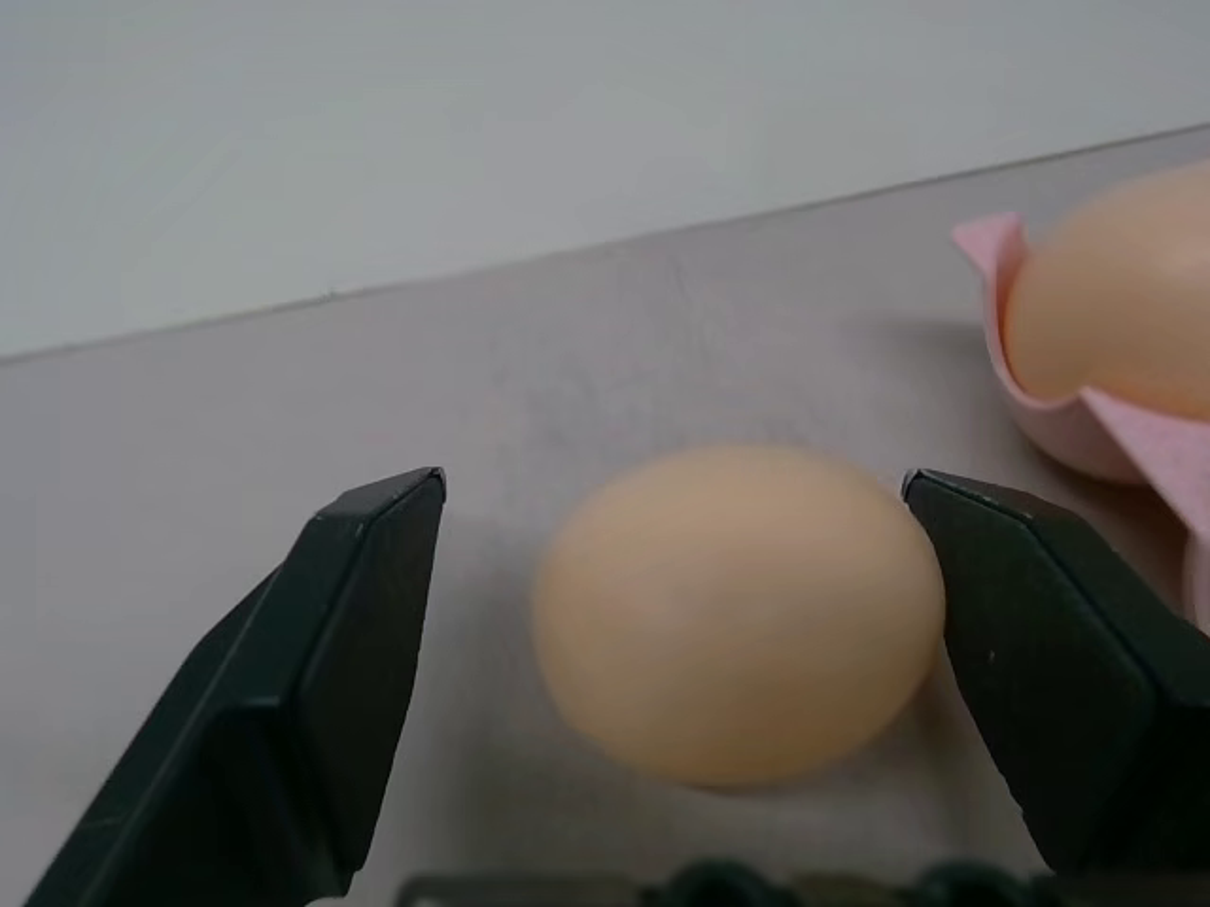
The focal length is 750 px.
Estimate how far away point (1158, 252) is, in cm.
8.7
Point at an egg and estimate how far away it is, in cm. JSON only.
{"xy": [742, 599], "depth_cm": 7.2}
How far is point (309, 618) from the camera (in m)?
0.07
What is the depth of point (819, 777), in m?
0.09
